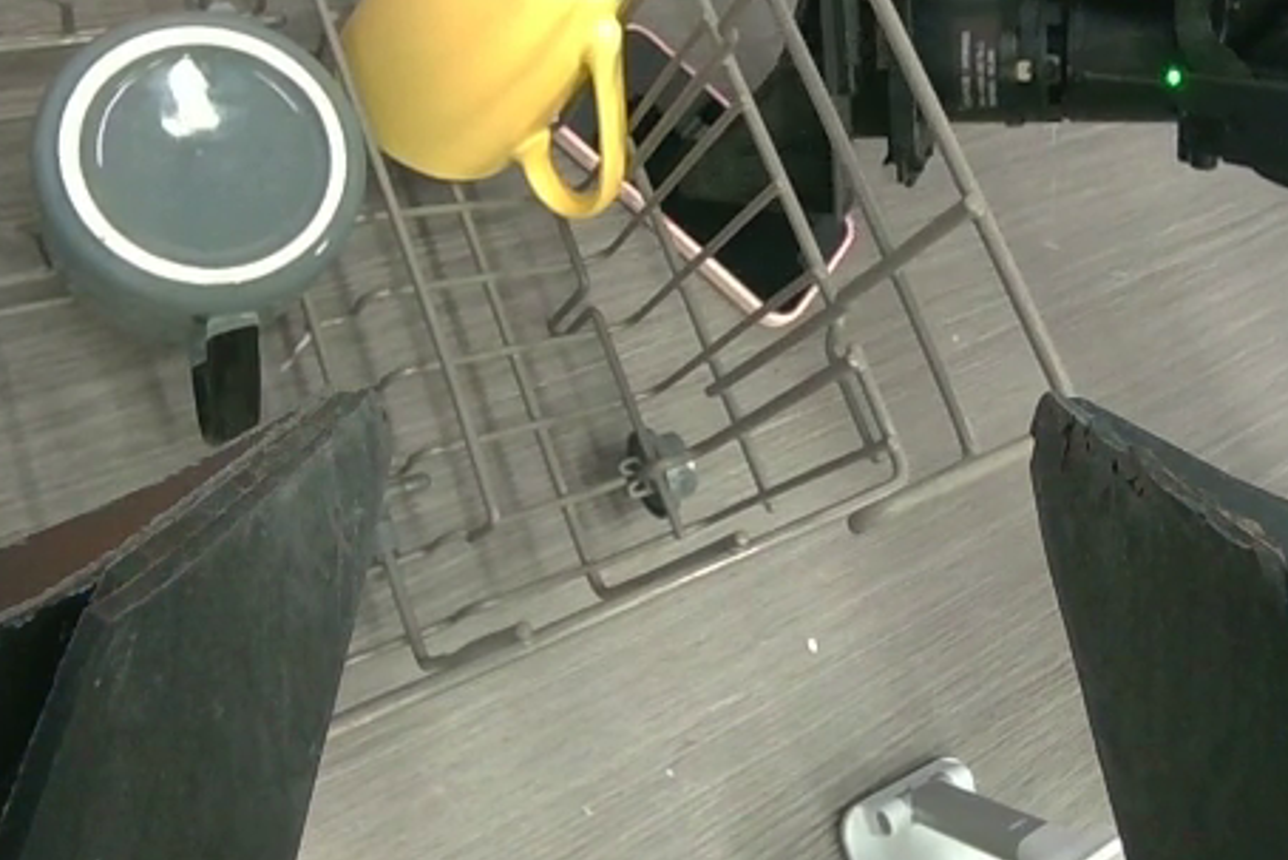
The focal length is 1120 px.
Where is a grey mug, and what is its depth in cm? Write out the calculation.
Pixel: (197, 154)
Endpoints: (91, 305), (335, 84)
Apparent size = √((335 - 91)² + (305 - 84)²) = 329 px
Physical size ≈ 8.9 cm
Distance = focal length · physical size / apparent size = 1120 · 8.9 / 329 = 30.3 cm
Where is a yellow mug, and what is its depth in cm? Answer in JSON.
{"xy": [486, 21], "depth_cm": 35.0}
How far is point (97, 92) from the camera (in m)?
0.28
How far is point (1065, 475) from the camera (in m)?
0.14
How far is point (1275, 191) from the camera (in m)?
0.72
